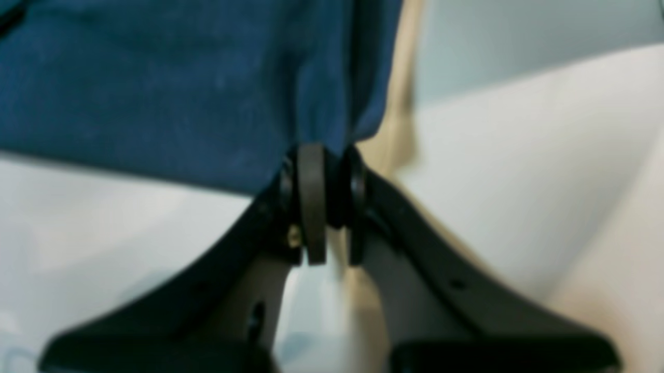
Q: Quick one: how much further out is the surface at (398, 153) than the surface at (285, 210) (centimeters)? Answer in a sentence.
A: The depth of the surface at (398, 153) minus the depth of the surface at (285, 210) comes out to 3.7 centimetres.
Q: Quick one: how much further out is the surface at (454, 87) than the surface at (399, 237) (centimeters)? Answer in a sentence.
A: The depth of the surface at (454, 87) minus the depth of the surface at (399, 237) comes out to 4.9 centimetres.
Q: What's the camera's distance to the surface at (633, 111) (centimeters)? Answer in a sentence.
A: Looking through the camera, the surface at (633, 111) is about 12.8 centimetres away.
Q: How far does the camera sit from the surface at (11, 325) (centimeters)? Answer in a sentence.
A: The surface at (11, 325) is at a depth of 11.9 centimetres.
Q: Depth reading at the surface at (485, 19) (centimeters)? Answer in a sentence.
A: The distance from the camera to the surface at (485, 19) is 11.8 centimetres.
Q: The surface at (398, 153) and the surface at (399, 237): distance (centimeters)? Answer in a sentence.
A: In the real scene, the surface at (398, 153) and the surface at (399, 237) are separated by 5.9 centimetres, point to point.
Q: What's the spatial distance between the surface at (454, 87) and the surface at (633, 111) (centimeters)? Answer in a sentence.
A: The direct distance between the surface at (454, 87) and the surface at (633, 111) works out to 8.6 centimetres.
